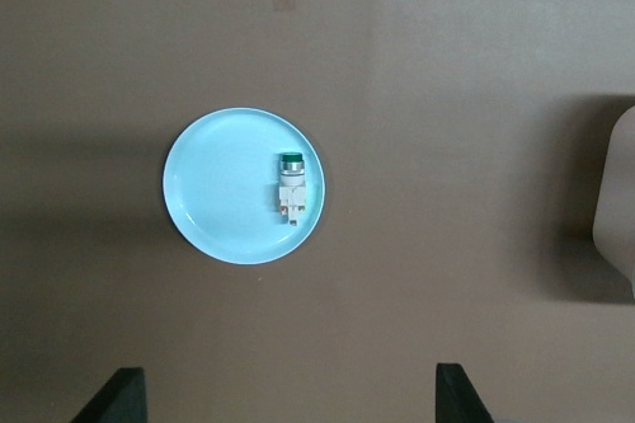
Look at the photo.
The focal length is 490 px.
How far to go forward till I'm level with the blue plate at (212, 203)? [inches]
16.6in.
What's the lateral misalignment of the blue plate at (212, 203) relative to the jaws? [inches]
4.8in to the left.
